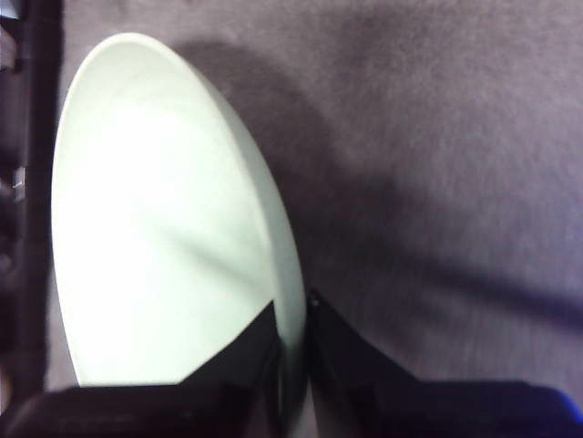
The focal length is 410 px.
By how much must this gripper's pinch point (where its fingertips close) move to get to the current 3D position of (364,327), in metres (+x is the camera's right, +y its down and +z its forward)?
(0.026, 0.015, 0.029)

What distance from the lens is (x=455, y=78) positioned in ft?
0.45

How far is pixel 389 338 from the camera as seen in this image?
0.16 meters

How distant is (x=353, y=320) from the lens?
0.16 meters

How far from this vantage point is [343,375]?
8.1cm

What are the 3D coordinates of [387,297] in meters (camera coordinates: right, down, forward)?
(0.033, 0.029, 0.155)

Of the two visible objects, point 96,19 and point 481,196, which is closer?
point 481,196

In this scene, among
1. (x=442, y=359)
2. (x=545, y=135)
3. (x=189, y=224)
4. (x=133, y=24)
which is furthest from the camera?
(x=133, y=24)

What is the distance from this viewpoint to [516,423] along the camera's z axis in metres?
0.05

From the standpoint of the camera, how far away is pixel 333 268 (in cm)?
16.9

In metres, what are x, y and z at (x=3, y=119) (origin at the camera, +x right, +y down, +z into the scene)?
(-0.217, -0.074, 0.304)

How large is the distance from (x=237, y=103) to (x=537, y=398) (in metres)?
0.17

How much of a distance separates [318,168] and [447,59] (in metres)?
0.06

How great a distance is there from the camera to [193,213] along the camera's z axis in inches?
7.27

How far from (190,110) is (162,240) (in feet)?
0.23

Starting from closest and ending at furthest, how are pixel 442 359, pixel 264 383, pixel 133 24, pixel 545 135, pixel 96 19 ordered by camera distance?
pixel 264 383 < pixel 545 135 < pixel 442 359 < pixel 133 24 < pixel 96 19

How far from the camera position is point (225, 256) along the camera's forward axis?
17.5 centimetres

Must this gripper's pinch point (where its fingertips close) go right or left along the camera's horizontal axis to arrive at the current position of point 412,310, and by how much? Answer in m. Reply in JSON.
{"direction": "right", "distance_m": 0.041}

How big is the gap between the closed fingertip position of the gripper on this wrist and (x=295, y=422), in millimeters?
37

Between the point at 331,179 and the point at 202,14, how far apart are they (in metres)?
0.11

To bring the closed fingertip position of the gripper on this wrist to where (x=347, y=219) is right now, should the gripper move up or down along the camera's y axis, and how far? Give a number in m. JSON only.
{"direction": "up", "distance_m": 0.027}

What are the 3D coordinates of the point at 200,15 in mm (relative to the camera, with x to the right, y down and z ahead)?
(-48, -100, 203)

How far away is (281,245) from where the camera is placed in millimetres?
105

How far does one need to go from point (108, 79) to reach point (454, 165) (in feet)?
0.49

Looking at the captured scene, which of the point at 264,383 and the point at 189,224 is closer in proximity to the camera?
the point at 264,383

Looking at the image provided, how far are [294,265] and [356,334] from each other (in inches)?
0.92

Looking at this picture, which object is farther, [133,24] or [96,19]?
[96,19]
